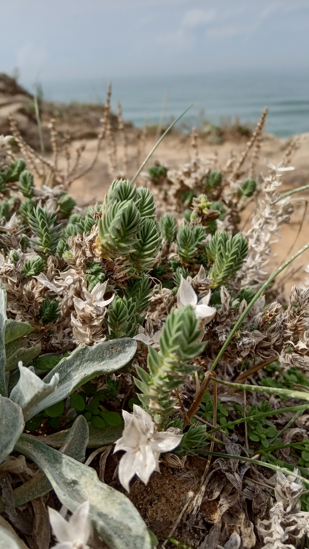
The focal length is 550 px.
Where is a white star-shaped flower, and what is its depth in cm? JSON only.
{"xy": [142, 445], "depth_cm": 17.1}
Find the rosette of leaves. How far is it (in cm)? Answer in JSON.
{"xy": [169, 363], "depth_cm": 15.7}
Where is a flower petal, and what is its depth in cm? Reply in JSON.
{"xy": [128, 467], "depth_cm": 16.6}
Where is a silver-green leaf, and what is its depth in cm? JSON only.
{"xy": [88, 367], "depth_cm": 20.1}
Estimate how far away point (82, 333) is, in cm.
20.6
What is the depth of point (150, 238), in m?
0.20
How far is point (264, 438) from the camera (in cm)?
24.3
